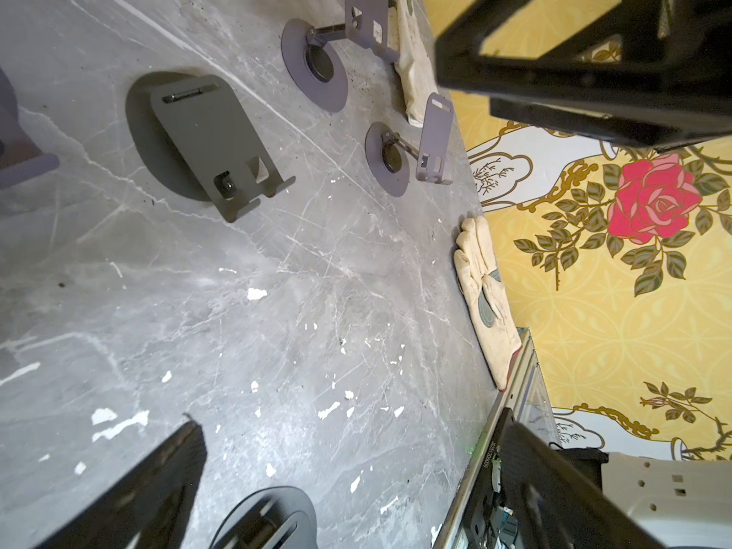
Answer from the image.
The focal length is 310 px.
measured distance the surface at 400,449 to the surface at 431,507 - 7.9 centimetres.
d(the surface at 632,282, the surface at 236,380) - 65.4 centimetres.
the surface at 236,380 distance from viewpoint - 19.8 centimetres.
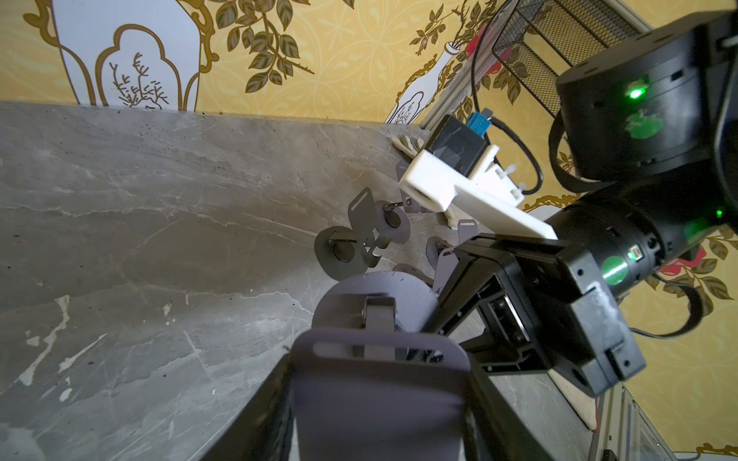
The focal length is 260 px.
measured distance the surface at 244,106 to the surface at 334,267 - 29.9 centimetres.
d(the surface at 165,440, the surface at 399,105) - 68.1 centimetres.
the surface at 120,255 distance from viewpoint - 24.4 centimetres.
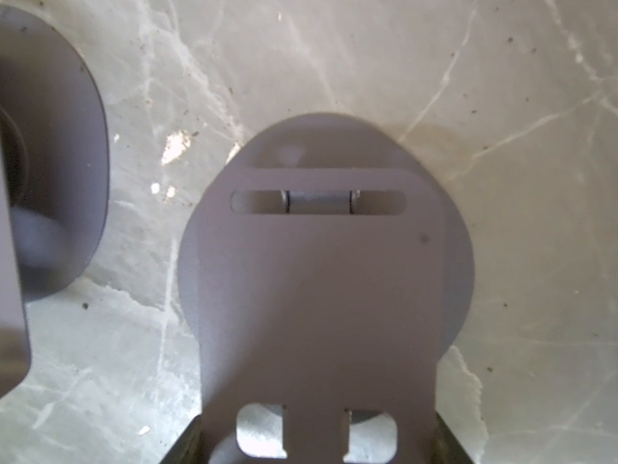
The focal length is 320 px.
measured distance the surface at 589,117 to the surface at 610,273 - 4.2 centimetres.
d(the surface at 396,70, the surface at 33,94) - 10.4 centimetres.
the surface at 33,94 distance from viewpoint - 9.5 centimetres.
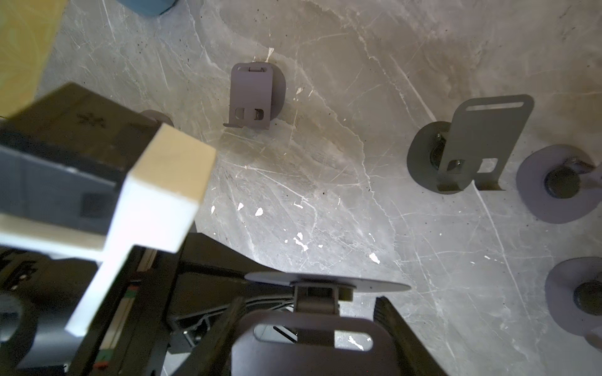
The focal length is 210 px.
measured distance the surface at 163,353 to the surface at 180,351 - 1.9 centimetres.
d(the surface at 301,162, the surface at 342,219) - 9.1 centimetres.
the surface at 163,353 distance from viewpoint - 10.1 centimetres.
